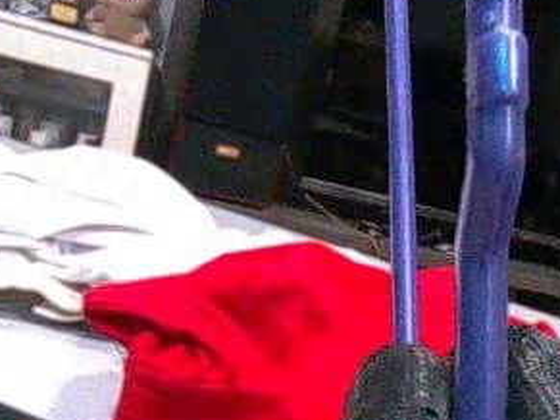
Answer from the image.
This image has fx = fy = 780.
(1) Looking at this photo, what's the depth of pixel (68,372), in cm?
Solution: In camera coordinates, pixel (68,372) has a depth of 45.8 cm.
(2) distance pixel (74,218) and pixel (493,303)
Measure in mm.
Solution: The straight-line distance between pixel (74,218) and pixel (493,303) is 514 mm.
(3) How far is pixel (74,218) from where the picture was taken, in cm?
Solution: Looking through the camera, pixel (74,218) is about 56.2 cm away.
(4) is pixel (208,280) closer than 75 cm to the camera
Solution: Yep.
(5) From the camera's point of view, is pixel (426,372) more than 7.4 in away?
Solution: Nope.
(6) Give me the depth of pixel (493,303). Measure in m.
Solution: From the lens, pixel (493,303) is about 0.073 m away.
